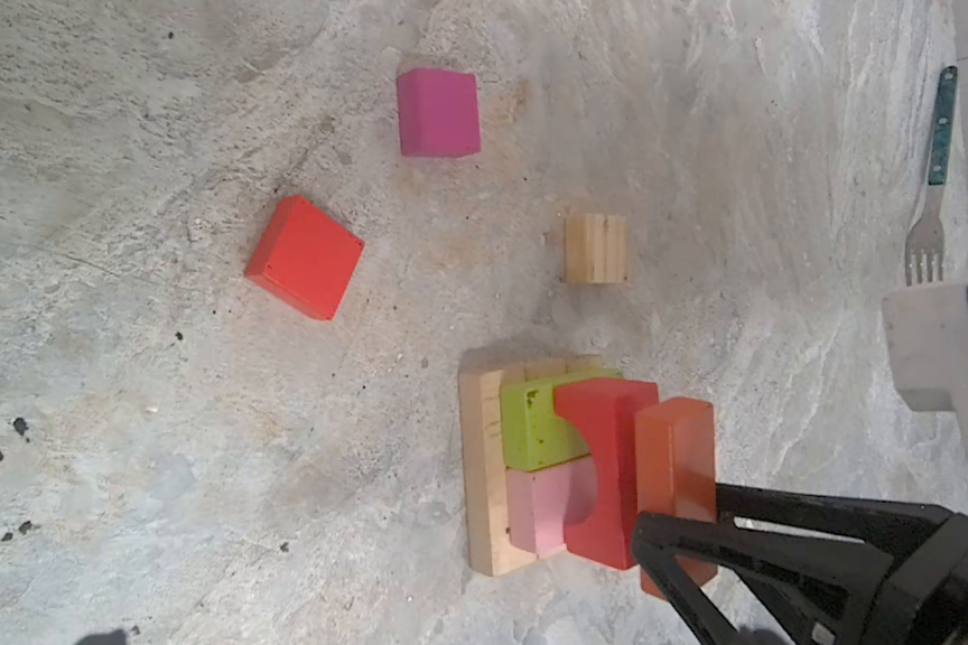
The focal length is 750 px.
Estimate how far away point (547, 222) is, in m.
0.346
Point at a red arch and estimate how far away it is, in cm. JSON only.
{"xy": [603, 466], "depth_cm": 27.9}
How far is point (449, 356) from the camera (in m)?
0.307
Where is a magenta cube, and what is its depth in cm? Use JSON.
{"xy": [437, 113], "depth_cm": 29.2}
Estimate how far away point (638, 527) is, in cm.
26.2
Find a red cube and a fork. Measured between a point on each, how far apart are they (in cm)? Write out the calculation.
Red cube: pixel (306, 259), depth ≈ 25.4 cm
Fork: pixel (933, 175), depth ≈ 61.4 cm
Offset in the image plane ≈ 46.0 cm
Depth offset = 61.4 − 25.4 = 36.0 cm
Straight-line distance = √(offset in the image plane² + depth offset²) = √(46.0² + 36.0²) = 58.4 cm
